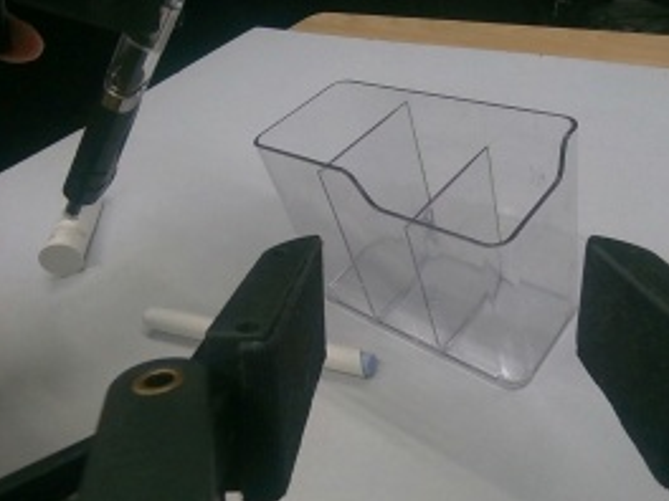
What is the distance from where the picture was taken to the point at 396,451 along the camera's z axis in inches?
9.05

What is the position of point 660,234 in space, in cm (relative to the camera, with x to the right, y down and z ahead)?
(17.2, -0.9, 27.3)

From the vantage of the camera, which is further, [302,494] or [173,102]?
[173,102]

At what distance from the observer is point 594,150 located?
0.340 metres

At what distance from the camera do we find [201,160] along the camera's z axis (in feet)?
1.577

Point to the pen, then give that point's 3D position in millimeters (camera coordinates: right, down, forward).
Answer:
(117, 92), at (-67, -49, 179)

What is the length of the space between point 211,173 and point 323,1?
2.540 feet

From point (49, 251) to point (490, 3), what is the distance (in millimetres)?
1437

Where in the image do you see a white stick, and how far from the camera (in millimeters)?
[69, 244], 396 millimeters

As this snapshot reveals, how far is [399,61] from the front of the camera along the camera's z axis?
0.526 m

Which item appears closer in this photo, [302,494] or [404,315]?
[302,494]

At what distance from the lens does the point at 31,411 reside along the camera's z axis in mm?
312

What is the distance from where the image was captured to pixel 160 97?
2.029ft

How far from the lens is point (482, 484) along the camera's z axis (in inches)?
8.18

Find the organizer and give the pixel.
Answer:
(429, 221)

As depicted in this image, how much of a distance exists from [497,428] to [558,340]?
53 mm

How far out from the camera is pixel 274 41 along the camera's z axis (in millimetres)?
666

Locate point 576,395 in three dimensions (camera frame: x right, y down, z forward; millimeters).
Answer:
(102, 61, 222)

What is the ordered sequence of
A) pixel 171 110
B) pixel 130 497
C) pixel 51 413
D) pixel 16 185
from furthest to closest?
pixel 171 110, pixel 16 185, pixel 51 413, pixel 130 497

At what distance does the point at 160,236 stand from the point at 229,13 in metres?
0.599
